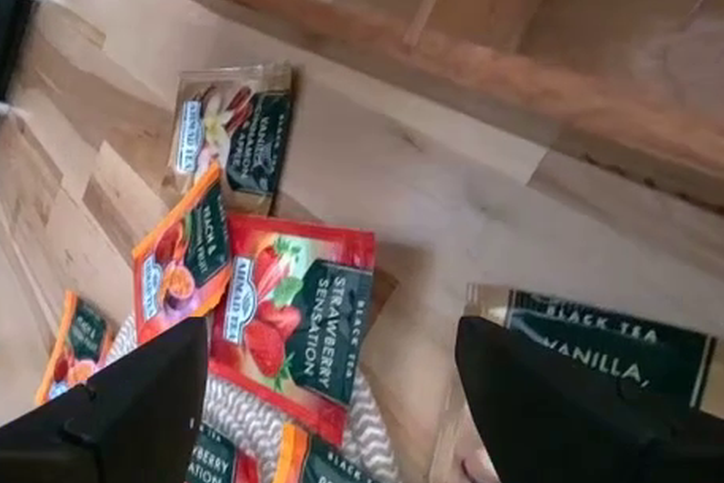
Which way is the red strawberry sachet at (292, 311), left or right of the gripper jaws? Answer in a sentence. Compared with the jaws, the red strawberry sachet at (292, 311) is off to the left.
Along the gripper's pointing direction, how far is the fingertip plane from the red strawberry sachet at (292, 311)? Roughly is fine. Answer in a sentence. For the fingertips to be even with the red strawberry sachet at (292, 311), the arm must advance 2 inches.
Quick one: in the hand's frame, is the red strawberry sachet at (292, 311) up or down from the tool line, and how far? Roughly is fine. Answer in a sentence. The up/down offset of the red strawberry sachet at (292, 311) from the tool axis, in the gripper's frame, is 1 inch down.
